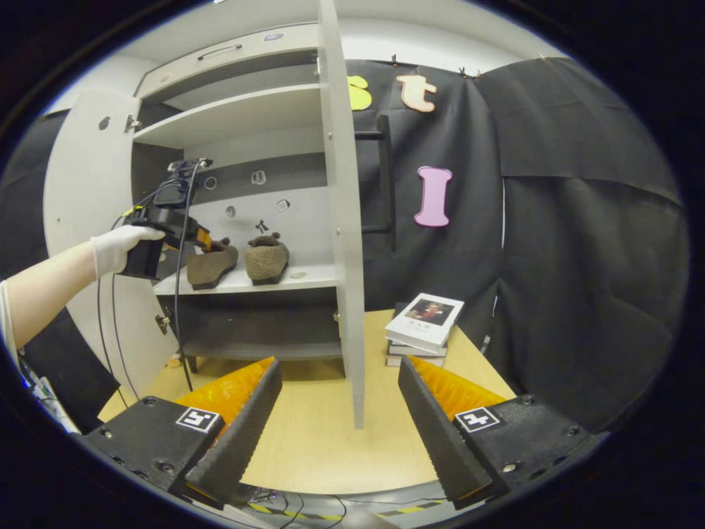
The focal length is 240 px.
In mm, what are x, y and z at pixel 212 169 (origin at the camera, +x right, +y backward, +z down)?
(-440, -594, -352)

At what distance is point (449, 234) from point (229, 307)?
0.95 metres

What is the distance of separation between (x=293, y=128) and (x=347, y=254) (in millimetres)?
634

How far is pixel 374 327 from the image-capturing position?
0.81m

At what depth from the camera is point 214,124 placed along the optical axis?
417 millimetres

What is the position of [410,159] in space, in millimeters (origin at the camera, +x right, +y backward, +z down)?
(252, -888, -509)

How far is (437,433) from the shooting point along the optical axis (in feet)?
0.23

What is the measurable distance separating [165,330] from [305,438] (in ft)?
1.48

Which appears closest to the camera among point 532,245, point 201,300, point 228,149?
point 228,149

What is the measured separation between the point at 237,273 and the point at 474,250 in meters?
0.97

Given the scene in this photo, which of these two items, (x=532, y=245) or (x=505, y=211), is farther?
(x=505, y=211)

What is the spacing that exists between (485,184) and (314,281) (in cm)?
94.5

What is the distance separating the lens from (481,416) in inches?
2.51

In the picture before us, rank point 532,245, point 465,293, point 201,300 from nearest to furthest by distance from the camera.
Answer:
point 201,300
point 532,245
point 465,293

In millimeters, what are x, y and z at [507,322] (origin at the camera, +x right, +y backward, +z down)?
(796, -972, 328)

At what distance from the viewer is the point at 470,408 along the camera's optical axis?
0.253 ft

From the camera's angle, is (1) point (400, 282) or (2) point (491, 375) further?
(1) point (400, 282)

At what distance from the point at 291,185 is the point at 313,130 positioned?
0.696 ft

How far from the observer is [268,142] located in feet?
1.95

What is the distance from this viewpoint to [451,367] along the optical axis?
577 millimetres

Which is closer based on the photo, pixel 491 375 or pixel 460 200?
pixel 491 375

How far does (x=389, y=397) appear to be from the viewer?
48.1 cm

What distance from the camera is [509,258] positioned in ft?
3.09
